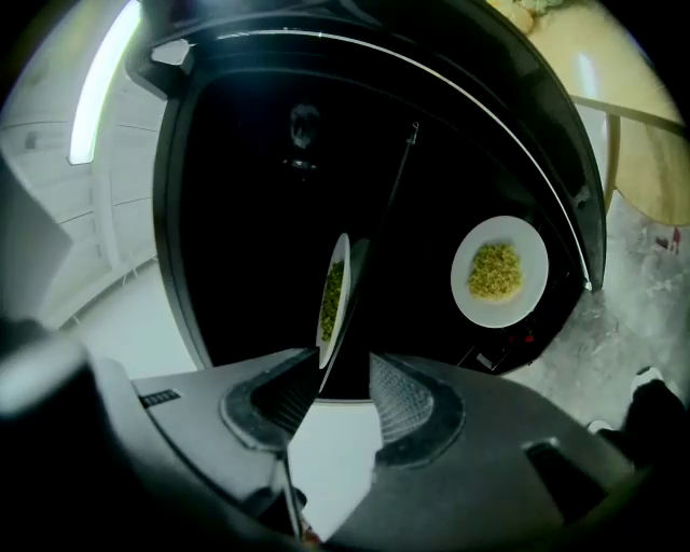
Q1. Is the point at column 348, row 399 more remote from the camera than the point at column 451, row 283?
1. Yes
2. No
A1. 2

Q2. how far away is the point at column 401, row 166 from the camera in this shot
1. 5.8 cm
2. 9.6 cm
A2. 2

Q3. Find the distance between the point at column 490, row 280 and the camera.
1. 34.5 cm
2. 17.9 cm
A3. 2

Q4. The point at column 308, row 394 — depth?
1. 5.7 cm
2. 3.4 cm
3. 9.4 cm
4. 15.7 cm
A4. 3

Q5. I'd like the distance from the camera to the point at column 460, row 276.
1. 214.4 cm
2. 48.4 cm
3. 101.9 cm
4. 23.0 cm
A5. 4

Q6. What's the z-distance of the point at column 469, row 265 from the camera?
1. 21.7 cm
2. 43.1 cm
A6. 1

